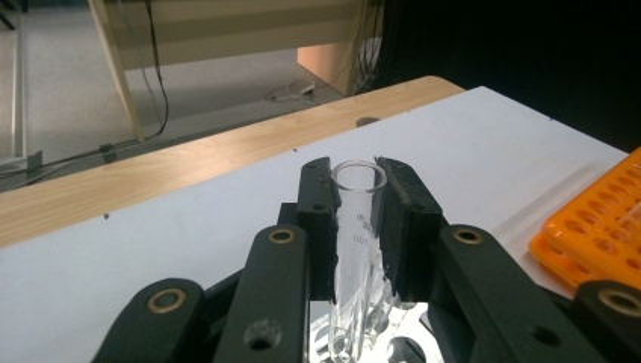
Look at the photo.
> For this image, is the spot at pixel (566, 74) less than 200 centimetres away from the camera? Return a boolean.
true
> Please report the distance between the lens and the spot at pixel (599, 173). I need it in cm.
41 centimetres
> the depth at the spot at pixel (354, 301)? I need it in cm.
10 centimetres
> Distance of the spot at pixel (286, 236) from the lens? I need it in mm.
75 millimetres
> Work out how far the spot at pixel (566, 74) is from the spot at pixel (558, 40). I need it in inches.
4 inches
